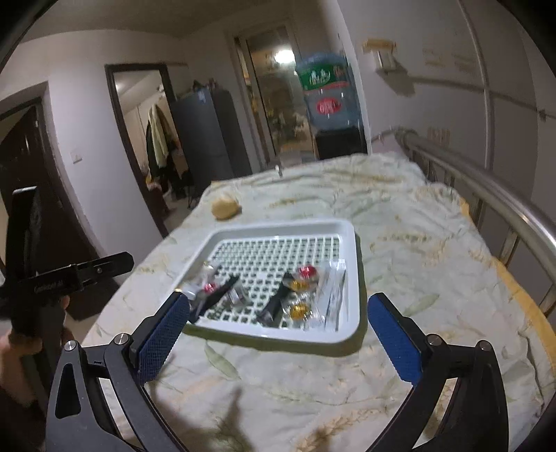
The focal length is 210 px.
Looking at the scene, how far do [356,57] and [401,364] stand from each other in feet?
3.10

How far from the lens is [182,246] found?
0.54 metres

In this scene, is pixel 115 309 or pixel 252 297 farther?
pixel 115 309

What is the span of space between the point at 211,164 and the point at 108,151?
1.12 m

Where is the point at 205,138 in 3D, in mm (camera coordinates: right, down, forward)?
(-730, -969, 1970)

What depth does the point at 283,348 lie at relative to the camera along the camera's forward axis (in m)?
0.25

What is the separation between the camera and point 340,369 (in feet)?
0.68

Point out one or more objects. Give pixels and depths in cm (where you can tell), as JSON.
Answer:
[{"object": "white slotted tray", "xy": [347, 228], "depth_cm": 38.2}, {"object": "black packets", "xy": [278, 301], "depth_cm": 29.3}, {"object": "metal rail", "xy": [486, 195]}]

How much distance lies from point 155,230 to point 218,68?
6.543 feet

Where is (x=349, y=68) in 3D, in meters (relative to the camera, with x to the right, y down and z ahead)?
(0.341, -0.761, 0.733)

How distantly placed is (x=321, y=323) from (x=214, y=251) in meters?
0.30

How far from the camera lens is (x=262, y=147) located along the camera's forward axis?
2.61 m

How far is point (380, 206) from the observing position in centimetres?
48.2

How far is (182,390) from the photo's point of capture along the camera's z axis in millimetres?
208

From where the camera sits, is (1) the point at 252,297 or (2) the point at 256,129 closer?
(1) the point at 252,297

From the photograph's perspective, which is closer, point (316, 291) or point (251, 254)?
point (316, 291)

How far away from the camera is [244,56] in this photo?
2024 mm

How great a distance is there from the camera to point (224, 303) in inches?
12.92
